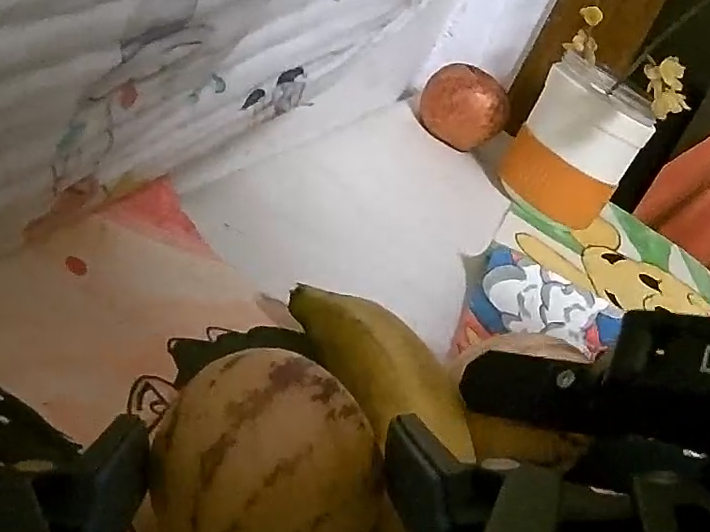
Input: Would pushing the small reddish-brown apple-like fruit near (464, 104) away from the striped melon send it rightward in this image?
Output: Yes
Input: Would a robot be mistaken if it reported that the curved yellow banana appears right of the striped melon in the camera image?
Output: No
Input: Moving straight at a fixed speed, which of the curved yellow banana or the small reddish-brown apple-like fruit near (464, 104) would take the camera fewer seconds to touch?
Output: The curved yellow banana
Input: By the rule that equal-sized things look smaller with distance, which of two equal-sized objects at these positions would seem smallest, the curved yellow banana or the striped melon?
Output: The curved yellow banana
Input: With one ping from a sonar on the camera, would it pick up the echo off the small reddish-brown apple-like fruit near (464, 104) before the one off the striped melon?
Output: No
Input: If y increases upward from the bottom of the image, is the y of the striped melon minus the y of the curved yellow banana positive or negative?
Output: Negative
